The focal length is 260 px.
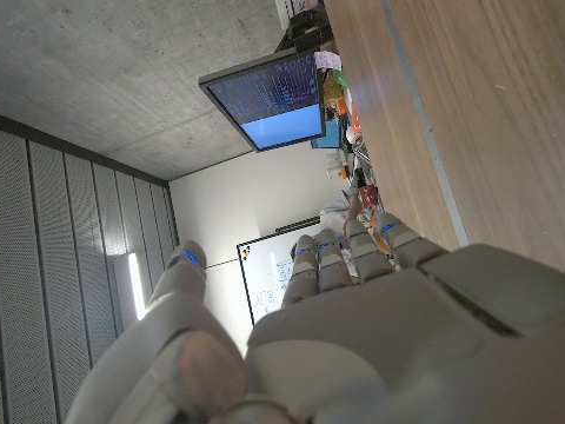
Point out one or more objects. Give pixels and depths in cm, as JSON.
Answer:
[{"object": "monitor", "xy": [270, 99], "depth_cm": 96.3}]

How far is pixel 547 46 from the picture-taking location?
5.21 inches

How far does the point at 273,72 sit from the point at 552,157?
2.571ft

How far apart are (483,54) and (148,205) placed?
2.41m

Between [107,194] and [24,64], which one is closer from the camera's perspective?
[24,64]

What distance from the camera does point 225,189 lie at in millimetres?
2441

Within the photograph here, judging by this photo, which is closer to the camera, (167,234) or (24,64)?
(24,64)

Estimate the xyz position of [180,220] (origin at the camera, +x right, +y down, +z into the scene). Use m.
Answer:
(-1.005, 0.084, 2.501)

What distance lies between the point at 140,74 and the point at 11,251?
39.28 inches

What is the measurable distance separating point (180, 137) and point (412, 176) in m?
1.91

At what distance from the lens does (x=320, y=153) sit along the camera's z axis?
7.559ft

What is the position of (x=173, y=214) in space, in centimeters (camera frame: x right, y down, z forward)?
(-108.2, 3.1, 251.8)

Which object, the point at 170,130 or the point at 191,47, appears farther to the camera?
the point at 170,130

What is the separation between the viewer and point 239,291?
2.29 metres

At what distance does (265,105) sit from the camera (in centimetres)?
98.8

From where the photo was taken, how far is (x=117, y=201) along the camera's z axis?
187.3 centimetres

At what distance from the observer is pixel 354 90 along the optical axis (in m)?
0.52

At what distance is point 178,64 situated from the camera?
1320mm
